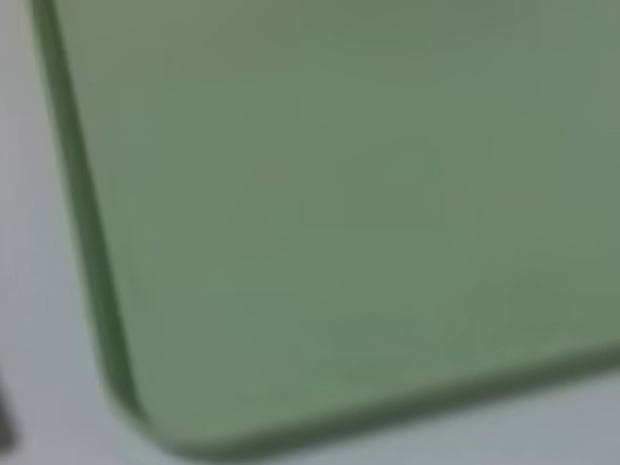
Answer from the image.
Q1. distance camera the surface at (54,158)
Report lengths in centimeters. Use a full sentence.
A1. In camera coordinates, the surface at (54,158) has a depth of 47.7 centimeters.

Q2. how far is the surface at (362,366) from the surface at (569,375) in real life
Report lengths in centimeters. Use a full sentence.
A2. The surface at (362,366) lies at a distance from the surface at (569,375) of about 6.8 centimeters.

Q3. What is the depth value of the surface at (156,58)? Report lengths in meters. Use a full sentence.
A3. The depth of the surface at (156,58) is 0.504 meters.

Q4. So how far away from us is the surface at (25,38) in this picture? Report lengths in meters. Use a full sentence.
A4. The surface at (25,38) lies at roughly 0.514 meters from the camera.

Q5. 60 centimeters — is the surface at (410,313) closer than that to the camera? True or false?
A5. True

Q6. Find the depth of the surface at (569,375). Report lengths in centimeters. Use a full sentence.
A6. The camera sees the surface at (569,375) at a depth of 41.4 centimeters.

